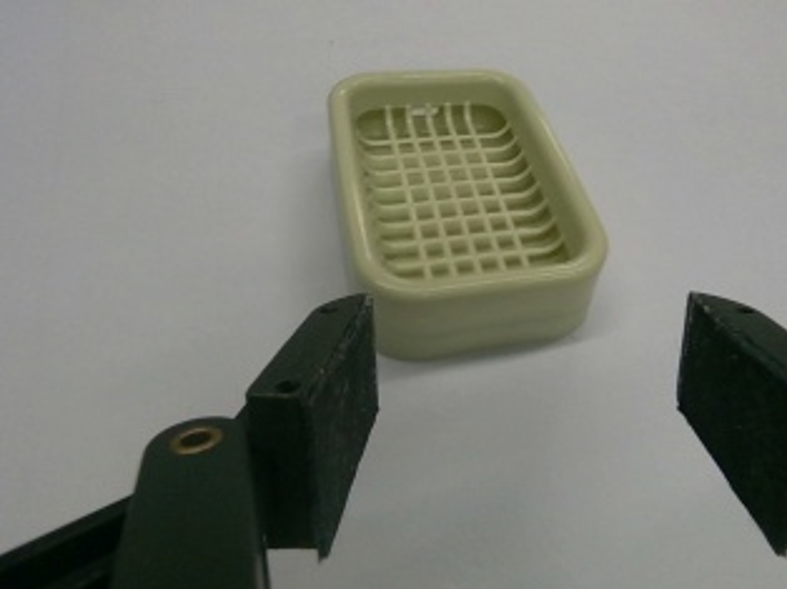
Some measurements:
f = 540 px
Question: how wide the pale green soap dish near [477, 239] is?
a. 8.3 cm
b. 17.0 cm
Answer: a

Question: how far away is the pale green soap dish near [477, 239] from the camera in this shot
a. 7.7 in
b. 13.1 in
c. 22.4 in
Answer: a

